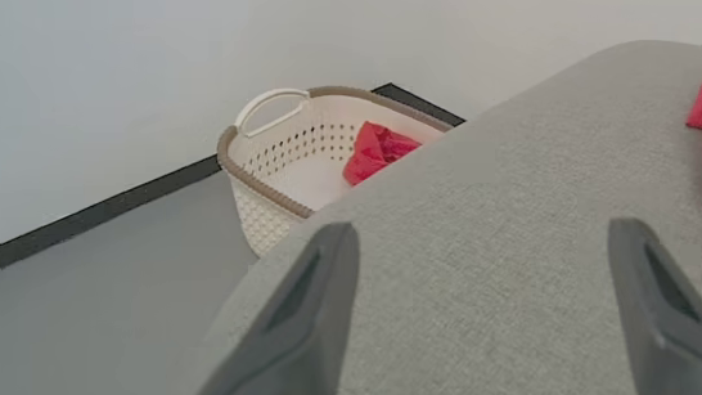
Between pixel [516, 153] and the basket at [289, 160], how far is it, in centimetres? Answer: Roughly 50.0 cm in a straight line.
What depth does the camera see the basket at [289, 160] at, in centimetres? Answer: It's about 81.2 cm away.
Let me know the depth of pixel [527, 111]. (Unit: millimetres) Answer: Depth: 374 mm.
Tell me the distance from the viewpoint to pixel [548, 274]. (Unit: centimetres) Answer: Maybe 27.3 cm.
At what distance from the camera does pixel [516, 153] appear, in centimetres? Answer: 34.0 cm.
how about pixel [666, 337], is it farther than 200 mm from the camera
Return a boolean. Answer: false
